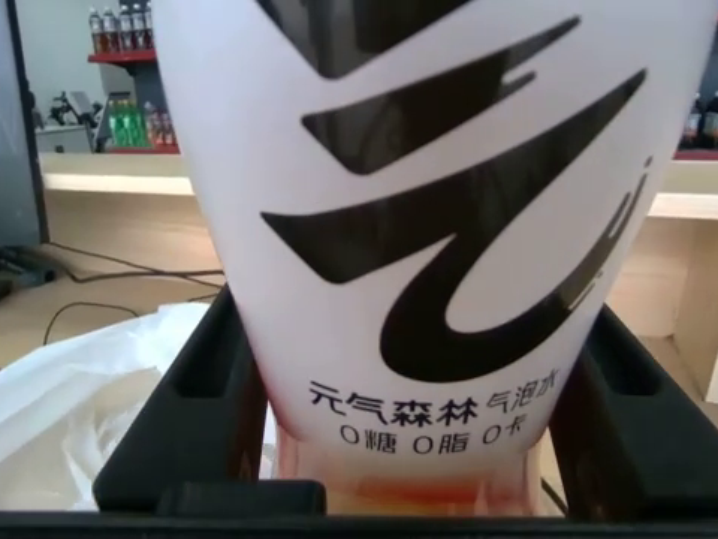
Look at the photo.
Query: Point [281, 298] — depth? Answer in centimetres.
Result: About 6.6 centimetres.
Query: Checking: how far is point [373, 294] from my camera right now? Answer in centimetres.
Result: 6.0 centimetres or so.
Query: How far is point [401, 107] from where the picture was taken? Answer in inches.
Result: Approximately 1.8 inches.
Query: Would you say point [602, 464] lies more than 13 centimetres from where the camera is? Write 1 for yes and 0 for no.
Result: 0
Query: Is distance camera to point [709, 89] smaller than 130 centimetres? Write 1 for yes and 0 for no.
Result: 0
